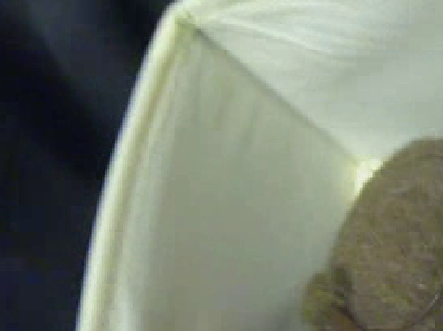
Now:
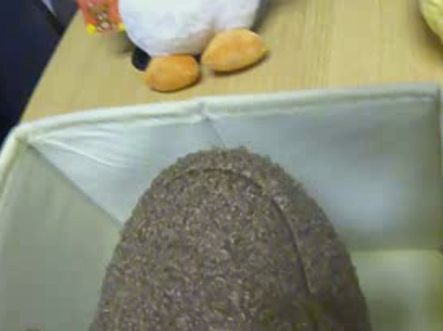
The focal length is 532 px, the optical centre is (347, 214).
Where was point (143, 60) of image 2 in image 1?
out of view
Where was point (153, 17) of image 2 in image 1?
out of view
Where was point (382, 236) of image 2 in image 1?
out of view
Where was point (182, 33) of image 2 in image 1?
out of view
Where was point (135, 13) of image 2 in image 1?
out of view
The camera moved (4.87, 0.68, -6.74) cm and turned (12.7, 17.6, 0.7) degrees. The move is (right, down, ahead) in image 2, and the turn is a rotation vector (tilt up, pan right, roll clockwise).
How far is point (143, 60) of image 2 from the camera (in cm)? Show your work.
Match in image 1: out of view, so can't triangulate
Depth ≈ 44.0 cm
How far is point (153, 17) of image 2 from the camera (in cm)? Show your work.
Match in image 1: out of view, so can't triangulate
Depth ≈ 37.1 cm
